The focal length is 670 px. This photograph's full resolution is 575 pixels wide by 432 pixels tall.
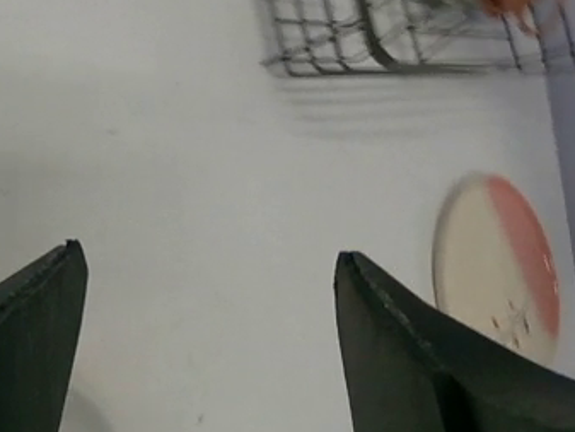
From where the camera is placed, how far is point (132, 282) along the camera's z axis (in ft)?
1.26

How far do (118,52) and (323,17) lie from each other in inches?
7.96

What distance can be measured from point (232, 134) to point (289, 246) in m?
0.09

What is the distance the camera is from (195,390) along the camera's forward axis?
404 millimetres

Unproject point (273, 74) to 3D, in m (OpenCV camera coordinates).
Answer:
(-0.011, -0.105, 0.493)

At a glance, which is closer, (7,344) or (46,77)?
(7,344)

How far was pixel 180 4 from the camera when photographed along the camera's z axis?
1.440 ft

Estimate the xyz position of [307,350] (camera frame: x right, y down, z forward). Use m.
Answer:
(0.013, 0.094, 0.474)

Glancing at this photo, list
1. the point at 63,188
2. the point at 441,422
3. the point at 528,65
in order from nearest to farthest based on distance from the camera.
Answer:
the point at 441,422, the point at 63,188, the point at 528,65

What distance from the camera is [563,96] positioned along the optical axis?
2.807 ft

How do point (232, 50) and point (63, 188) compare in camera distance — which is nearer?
point (63, 188)

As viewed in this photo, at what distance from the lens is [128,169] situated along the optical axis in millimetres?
393

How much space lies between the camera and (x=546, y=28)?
86.1cm

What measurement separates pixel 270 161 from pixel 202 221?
7.8 cm

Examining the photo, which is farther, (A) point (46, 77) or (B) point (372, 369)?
(A) point (46, 77)

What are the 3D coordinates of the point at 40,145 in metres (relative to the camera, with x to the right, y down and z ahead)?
(-0.135, -0.038, 0.354)

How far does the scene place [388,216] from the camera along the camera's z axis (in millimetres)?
563

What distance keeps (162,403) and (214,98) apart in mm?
199

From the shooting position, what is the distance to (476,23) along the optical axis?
0.71 meters

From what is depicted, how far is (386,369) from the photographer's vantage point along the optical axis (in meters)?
0.10

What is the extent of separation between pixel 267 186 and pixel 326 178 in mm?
64

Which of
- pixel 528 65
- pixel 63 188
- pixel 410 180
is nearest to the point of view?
pixel 63 188

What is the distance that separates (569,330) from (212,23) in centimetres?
53.8
